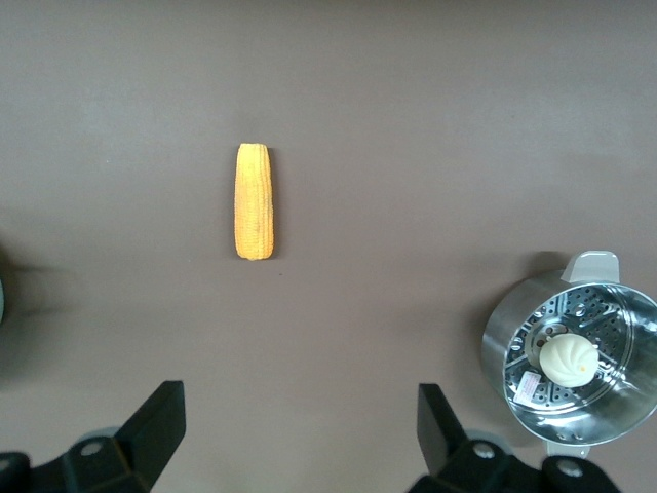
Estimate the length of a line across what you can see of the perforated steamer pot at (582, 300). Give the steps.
True size ~ 26.0 cm
Endpoints: (527, 281), (634, 427)
Apparent size = sqrt((634 - 527)**2 + (427 - 281)**2) = 181 px
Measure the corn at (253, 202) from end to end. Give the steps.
True size ~ 14.8 cm
Endpoints: (253, 144), (253, 259)
Apparent size = 259 - 144 = 115 px
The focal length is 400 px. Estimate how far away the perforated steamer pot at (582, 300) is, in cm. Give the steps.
Depth = focal length * true size / apparent size = 400 * 26.0 / 181 = 57.5 cm
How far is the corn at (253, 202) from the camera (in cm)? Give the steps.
Depth = focal length * true size / apparent size = 400 * 14.8 / 115 = 51.5 cm
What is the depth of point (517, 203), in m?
0.569
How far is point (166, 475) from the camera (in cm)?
63.6
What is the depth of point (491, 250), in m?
0.581
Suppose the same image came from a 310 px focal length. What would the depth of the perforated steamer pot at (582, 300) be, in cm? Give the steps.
Depth = focal length * true size / apparent size = 310 * 26.0 / 181 = 44.5 cm
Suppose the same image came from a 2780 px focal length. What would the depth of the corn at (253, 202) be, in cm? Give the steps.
Depth = focal length * true size / apparent size = 2780 * 14.8 / 115 = 357.8 cm
